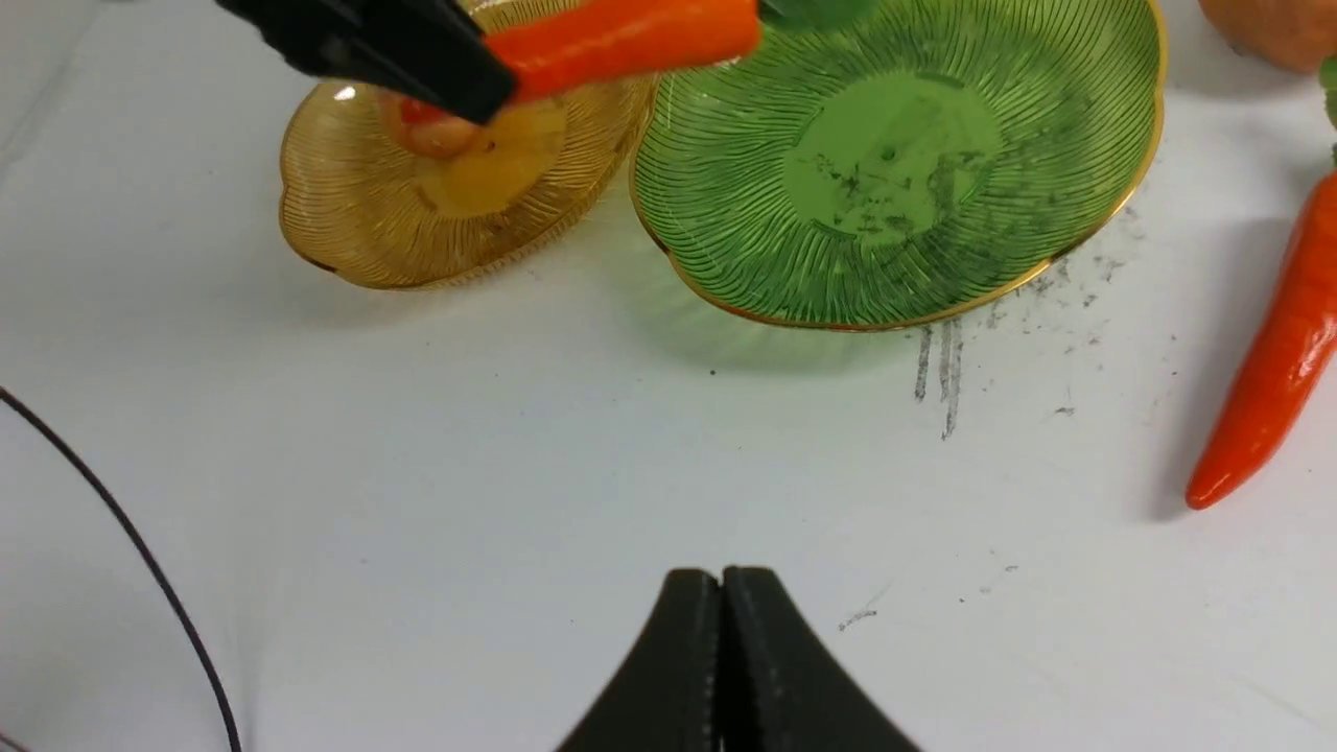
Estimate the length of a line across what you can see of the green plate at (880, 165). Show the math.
True size ≈ 24.2 cm
Edges: (633, 165), (1148, 165)
Apparent size = 1148 - 633 = 515 px
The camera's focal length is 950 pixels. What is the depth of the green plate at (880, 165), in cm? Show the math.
Distance = focal length · true size / apparent size = 950 · 24.2 / 515 = 44.6 cm
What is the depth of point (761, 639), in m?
0.095
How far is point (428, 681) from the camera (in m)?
0.464
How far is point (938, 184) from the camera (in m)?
0.474
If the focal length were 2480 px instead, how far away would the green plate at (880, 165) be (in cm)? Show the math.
Distance = focal length · true size / apparent size = 2480 · 24.2 / 515 = 116.5 cm
